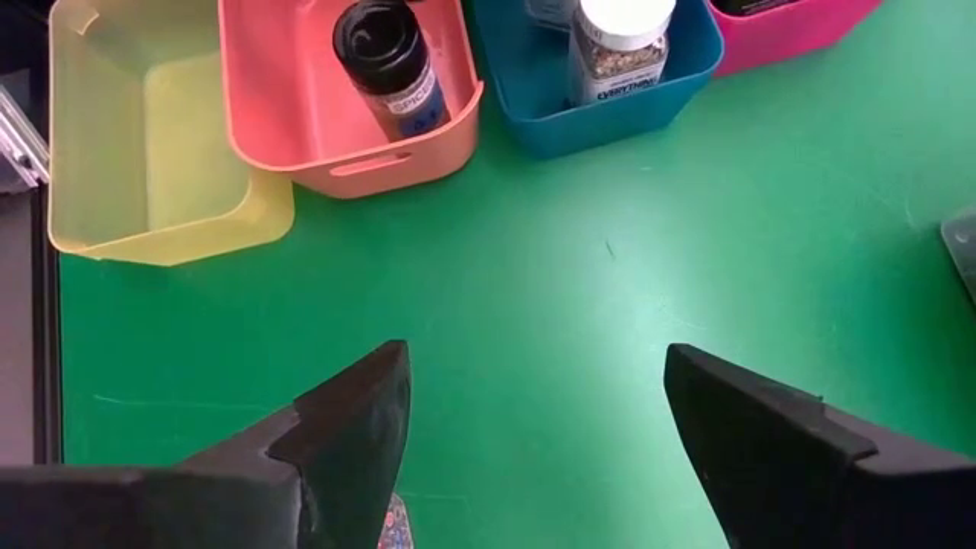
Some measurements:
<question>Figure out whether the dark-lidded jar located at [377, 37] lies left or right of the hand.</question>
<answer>left</answer>
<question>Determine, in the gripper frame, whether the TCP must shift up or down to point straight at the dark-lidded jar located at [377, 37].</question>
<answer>up</answer>
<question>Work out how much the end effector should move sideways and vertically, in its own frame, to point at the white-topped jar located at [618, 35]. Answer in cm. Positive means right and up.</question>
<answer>(4.9, 8.1)</answer>
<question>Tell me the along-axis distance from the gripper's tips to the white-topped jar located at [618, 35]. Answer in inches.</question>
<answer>6.5</answer>
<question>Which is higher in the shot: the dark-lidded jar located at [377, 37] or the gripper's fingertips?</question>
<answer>the dark-lidded jar located at [377, 37]</answer>
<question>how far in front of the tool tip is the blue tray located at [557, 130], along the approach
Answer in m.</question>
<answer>0.207</answer>
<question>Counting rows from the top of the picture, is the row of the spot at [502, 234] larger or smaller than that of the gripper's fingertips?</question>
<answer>smaller</answer>
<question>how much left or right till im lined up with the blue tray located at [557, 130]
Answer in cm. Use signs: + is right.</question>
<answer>2.7</answer>
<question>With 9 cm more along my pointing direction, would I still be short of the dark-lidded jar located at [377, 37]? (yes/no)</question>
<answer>yes</answer>
